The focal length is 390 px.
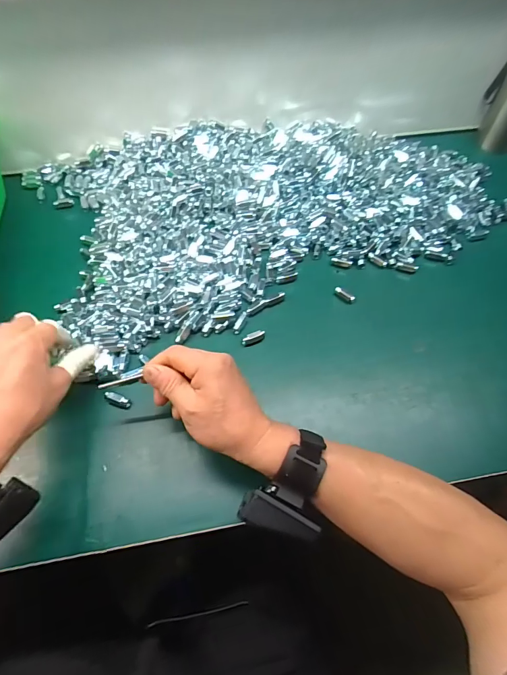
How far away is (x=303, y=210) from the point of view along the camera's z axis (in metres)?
0.556

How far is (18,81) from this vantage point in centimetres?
54.1

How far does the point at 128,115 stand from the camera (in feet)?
1.933

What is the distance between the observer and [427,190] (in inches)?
22.67

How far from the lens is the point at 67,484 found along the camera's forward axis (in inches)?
15.90

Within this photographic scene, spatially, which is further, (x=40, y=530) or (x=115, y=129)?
(x=115, y=129)

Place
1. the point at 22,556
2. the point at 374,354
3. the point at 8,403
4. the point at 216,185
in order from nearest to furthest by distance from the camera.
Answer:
the point at 8,403 < the point at 22,556 < the point at 374,354 < the point at 216,185

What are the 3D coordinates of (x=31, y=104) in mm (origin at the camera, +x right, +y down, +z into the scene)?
(-318, -335, 562)

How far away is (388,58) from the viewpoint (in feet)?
1.974

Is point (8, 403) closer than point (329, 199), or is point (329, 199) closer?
point (8, 403)

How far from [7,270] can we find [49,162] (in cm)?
20.0

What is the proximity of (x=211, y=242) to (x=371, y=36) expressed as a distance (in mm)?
384

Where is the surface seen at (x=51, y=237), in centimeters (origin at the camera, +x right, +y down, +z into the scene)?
(-29.4, -14.6, 57.1)

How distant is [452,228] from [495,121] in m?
0.247

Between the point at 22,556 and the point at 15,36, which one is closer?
the point at 22,556

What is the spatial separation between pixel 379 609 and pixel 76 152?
1164 millimetres

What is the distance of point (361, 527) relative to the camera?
0.331m

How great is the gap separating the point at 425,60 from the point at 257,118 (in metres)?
0.270

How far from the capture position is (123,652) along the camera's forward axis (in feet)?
1.533

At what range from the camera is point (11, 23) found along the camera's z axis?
488 millimetres

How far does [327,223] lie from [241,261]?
0.442 ft

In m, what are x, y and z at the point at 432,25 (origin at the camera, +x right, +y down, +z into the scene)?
(0.260, -0.452, 0.569)

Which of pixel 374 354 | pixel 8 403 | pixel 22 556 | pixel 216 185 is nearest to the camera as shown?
pixel 8 403
